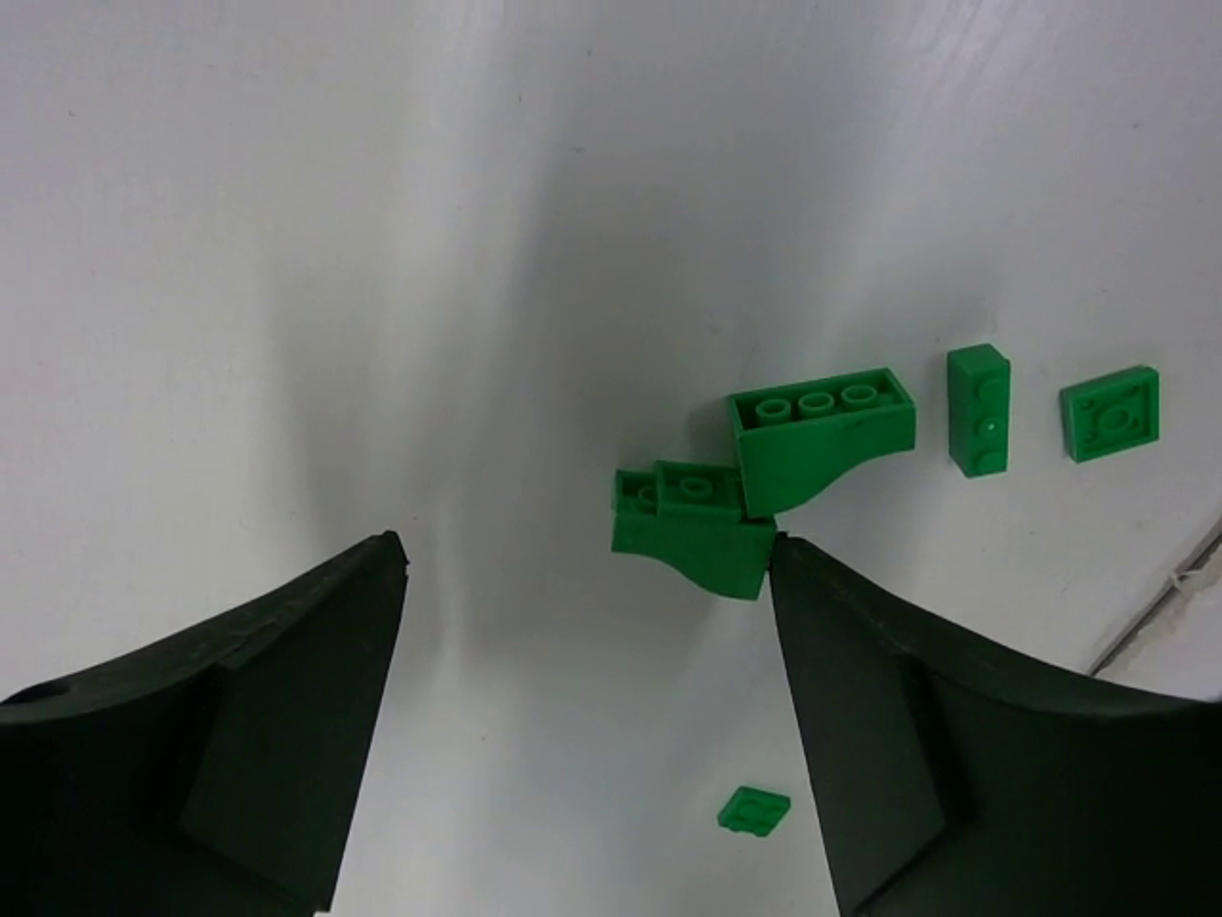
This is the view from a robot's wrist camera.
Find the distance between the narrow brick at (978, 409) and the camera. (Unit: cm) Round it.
I'd estimate 14 centimeters.
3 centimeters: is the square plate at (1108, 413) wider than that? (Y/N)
N
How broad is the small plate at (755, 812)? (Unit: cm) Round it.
Close to 2 centimeters.
